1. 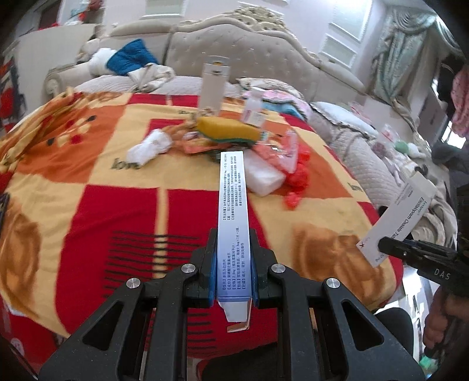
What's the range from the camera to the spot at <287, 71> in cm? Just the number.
134.7
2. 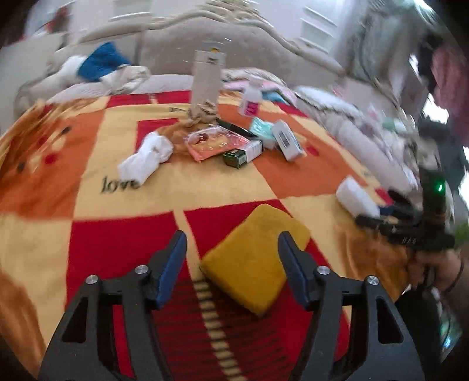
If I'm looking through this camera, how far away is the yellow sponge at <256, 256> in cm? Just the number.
13.9
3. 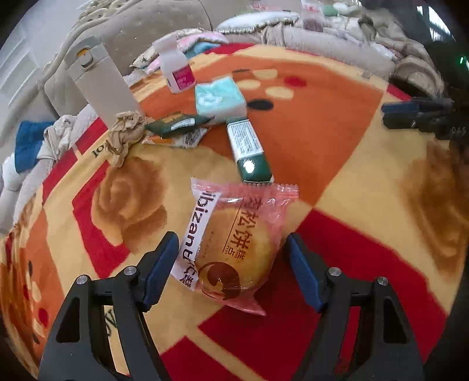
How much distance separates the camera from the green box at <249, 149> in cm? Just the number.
12.8
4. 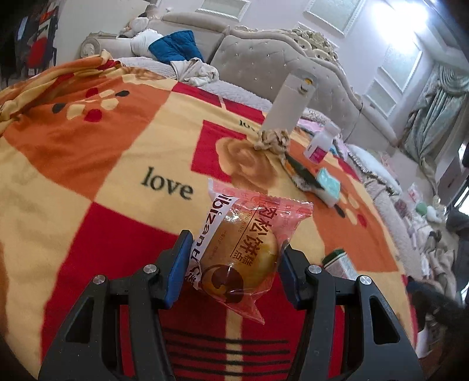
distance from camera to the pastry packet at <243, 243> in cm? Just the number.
9.8
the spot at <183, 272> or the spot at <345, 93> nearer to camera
spot at <183, 272>
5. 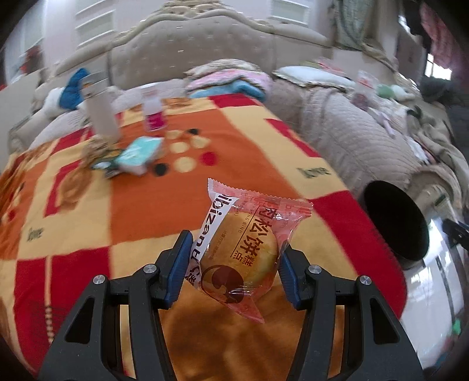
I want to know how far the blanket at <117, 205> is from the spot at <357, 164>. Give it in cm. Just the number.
94.3
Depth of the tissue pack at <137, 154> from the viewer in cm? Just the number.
26.0
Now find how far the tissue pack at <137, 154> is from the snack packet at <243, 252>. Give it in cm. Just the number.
24.7
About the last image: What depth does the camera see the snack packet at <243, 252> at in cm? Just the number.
9.3
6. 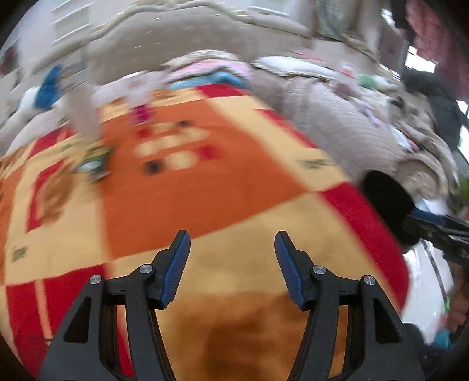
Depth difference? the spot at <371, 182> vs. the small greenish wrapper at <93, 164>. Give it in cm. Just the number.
12.2
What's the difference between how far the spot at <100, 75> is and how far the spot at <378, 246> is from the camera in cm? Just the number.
76.5
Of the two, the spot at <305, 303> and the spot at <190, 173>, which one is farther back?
spot at <190, 173>
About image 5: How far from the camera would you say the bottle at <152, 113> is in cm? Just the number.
33.4
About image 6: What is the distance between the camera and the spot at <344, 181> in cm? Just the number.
25.2
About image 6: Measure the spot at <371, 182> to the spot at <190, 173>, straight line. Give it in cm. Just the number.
37.7
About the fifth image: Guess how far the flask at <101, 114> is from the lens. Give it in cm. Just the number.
27.9
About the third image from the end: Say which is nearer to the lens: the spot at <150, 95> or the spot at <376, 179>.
spot at <150, 95>
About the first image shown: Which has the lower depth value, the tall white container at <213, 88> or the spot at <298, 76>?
tall white container at <213, 88>
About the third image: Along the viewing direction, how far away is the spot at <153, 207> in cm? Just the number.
15.4
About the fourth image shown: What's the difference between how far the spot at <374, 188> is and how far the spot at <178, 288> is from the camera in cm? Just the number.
97.0
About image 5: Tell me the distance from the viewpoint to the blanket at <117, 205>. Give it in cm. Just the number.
21.8
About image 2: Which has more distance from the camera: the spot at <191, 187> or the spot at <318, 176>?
spot at <318, 176>
